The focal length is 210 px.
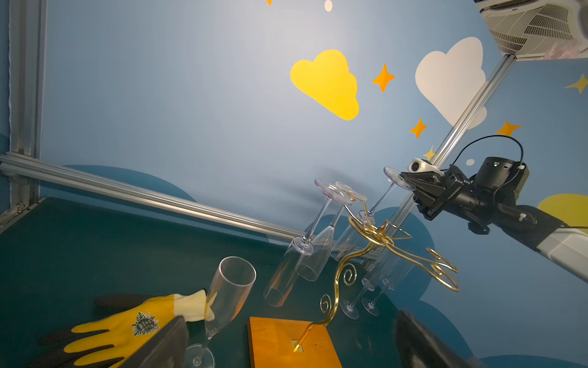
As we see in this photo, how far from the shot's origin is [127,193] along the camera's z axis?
0.508m

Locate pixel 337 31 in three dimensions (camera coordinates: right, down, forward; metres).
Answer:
(0.118, -0.395, 0.515)

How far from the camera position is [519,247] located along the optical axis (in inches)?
23.62

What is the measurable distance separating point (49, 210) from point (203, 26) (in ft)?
1.629

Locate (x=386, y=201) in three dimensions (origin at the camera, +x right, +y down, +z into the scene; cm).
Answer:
(40.5, 0.8, 86.7)

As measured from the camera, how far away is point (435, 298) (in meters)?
0.737

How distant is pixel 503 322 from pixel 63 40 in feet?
3.982

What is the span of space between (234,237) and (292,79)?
467 millimetres

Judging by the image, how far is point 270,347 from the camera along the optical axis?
1.348 feet

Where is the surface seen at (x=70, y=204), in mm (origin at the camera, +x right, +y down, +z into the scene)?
(-515, 7, 484)

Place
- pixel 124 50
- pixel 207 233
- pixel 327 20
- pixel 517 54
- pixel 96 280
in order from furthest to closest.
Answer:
pixel 517 54 > pixel 207 233 > pixel 327 20 > pixel 124 50 > pixel 96 280

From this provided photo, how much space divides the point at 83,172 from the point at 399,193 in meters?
1.022

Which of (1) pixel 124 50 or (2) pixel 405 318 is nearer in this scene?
(2) pixel 405 318

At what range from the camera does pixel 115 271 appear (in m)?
0.407

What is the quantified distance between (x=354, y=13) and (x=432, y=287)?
84.7 centimetres

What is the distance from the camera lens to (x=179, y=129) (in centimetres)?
51.4

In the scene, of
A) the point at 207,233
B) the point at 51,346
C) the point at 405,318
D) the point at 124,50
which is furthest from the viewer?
the point at 207,233

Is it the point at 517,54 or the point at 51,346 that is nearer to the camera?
the point at 51,346

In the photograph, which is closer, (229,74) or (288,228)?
(229,74)

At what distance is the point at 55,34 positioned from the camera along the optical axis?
0.373 meters

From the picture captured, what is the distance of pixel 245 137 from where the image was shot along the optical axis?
575 mm

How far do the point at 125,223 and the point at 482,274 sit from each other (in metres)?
1.042

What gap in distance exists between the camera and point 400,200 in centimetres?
88.5
